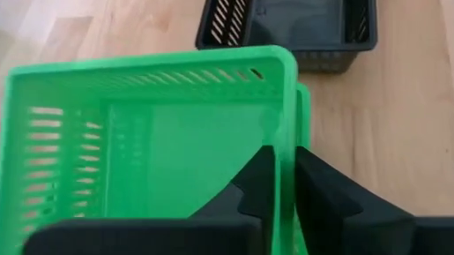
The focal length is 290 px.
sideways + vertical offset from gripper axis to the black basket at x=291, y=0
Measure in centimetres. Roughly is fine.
It's 2 centimetres right and 6 centimetres up in the gripper's frame.
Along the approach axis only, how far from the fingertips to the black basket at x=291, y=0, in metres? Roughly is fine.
0.17 metres from the fingertips.
